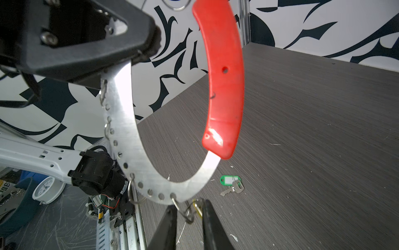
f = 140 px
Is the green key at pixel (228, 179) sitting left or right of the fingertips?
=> Right.
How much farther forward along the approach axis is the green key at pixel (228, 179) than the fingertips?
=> 181 mm.
